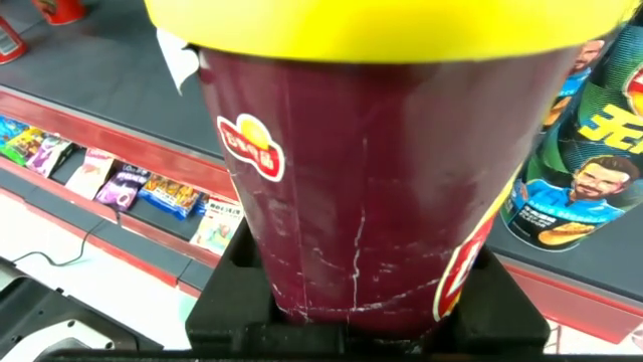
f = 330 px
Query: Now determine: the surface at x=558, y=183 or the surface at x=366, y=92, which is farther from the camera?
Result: the surface at x=558, y=183
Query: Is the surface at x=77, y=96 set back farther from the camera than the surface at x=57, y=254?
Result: no
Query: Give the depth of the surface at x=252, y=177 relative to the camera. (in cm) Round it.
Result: about 6 cm
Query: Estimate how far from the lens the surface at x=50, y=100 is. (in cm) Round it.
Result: about 44 cm
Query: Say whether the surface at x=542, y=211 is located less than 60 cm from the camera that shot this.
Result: yes
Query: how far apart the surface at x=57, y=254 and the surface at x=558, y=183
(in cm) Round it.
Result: about 166 cm
